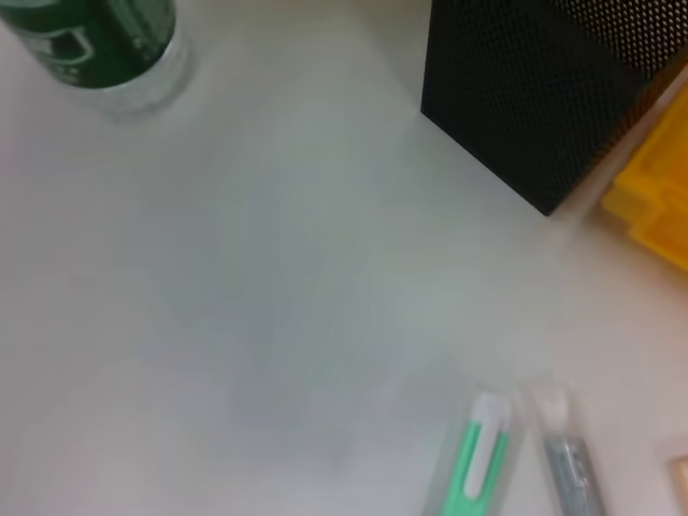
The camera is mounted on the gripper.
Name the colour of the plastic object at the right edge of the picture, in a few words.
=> Yellow-orange
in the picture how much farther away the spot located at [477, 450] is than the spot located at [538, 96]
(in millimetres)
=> 36mm
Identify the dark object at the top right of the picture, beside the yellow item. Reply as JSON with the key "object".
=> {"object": "black mesh container"}
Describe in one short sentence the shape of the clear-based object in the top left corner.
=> It looks cylindrical, with a rounded base.
